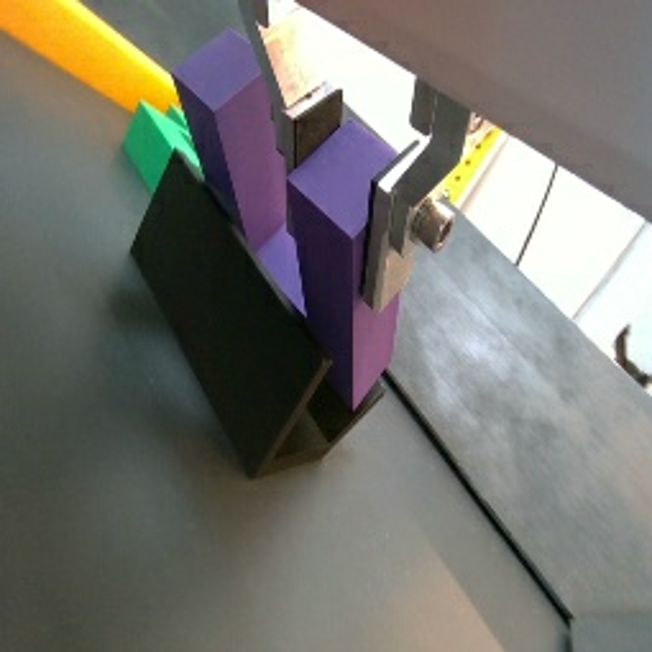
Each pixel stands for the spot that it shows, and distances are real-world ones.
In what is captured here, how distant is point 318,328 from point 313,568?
0.071 meters

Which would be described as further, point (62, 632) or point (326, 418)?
point (326, 418)

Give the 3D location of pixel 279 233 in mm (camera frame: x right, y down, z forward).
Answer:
(-23, -35, 204)

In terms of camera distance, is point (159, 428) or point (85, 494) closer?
point (85, 494)

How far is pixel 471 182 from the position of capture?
571 millimetres

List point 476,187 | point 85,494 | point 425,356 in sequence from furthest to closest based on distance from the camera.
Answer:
point 476,187, point 425,356, point 85,494

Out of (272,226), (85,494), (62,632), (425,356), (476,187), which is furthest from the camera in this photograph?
(476,187)

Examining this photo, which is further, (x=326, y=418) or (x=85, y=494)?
(x=326, y=418)

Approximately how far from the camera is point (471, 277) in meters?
0.441

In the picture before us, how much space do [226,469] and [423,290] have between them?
316 mm

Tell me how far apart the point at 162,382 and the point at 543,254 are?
0.558 metres

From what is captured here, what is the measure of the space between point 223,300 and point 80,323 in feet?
0.180

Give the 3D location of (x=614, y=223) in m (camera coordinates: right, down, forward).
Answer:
(0.368, -0.098, 0.511)

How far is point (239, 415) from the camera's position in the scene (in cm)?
16.5

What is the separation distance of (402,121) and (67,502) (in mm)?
687

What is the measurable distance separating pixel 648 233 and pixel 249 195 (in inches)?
20.85

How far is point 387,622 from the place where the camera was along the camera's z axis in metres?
0.160

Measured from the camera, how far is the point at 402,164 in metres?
0.111

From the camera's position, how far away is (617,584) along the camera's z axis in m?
0.308

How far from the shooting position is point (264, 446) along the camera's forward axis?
15.8cm

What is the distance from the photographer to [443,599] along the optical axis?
200mm

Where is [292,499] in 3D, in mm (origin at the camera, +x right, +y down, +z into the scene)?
(-14, 56, 170)

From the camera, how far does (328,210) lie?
12.2 centimetres
